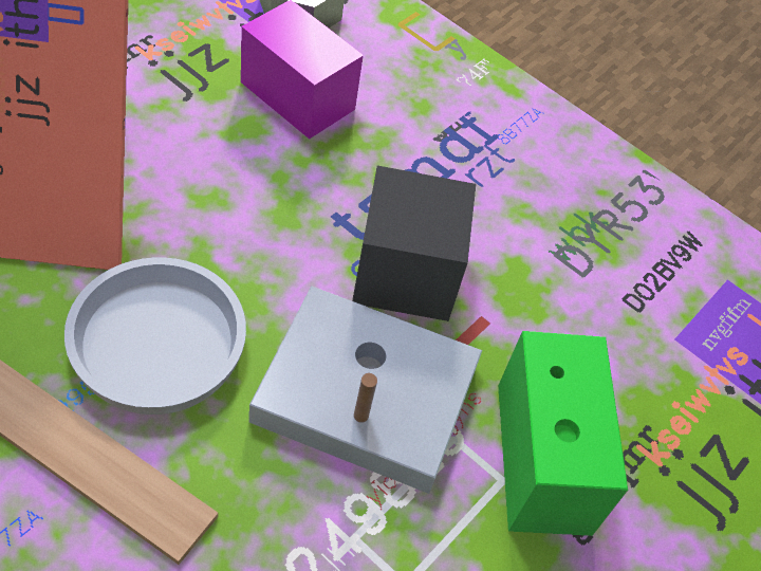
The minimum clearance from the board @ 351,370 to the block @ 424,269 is 0.3 in.
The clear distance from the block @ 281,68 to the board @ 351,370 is 3.7 in.
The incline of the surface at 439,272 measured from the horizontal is 90 degrees.
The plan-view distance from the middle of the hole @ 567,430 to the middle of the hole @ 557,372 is 0.9 in.
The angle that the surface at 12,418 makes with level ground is 0 degrees.
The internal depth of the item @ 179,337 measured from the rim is 0.4 in.
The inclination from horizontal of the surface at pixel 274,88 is 90 degrees.
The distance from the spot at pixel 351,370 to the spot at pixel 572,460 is 3.6 in.
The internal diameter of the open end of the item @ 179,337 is 2.4 in.
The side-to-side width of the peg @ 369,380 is 0.2 in.
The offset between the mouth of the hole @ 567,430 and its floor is 0.2 in.
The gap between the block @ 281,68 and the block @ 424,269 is 2.2 in.
